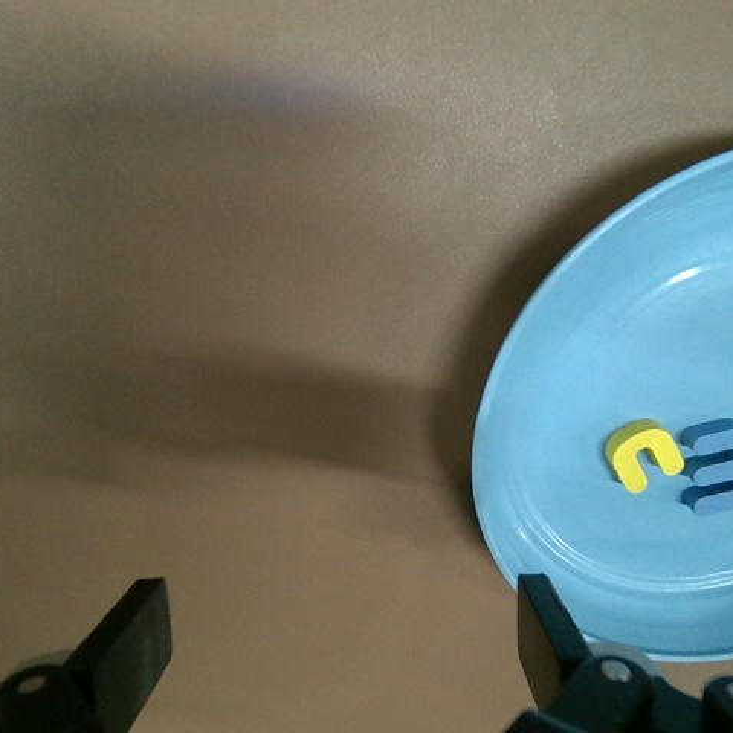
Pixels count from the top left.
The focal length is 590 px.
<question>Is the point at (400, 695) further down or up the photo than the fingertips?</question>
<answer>Down.</answer>
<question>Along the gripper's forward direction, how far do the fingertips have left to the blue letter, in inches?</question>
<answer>Approximately 2.1in.</answer>
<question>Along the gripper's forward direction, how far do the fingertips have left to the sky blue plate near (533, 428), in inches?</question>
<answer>Approximately 1.9in.</answer>
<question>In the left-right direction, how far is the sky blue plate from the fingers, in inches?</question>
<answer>Right by 2.5in.</answer>
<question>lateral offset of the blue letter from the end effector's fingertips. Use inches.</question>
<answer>Right by 5.3in.</answer>
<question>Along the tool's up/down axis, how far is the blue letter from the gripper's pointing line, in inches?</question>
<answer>Up by 0.7in.</answer>
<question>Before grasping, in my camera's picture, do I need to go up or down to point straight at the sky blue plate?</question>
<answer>Up.</answer>
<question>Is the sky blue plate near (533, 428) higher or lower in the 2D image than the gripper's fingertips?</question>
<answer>Higher.</answer>
